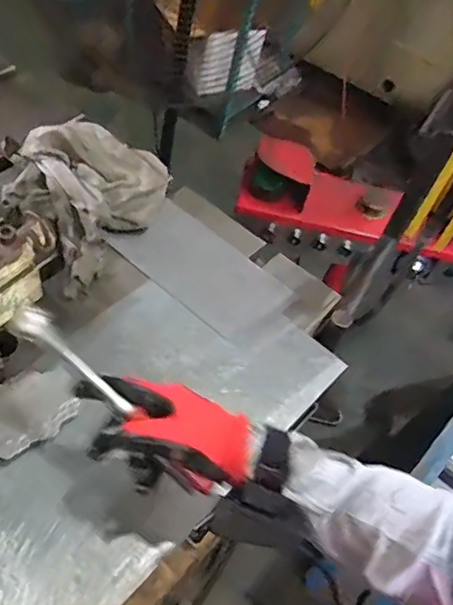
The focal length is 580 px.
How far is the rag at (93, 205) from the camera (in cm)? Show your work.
Opposite edges: (170, 179), (64, 287)
True span ≈ 20.7 cm
Apparent span = √((170 - 64)² + (287 - 179)²) = 151 px
Distance = focal length × true span / apparent span = 580 × 20.7 / 151 = 79.5 cm
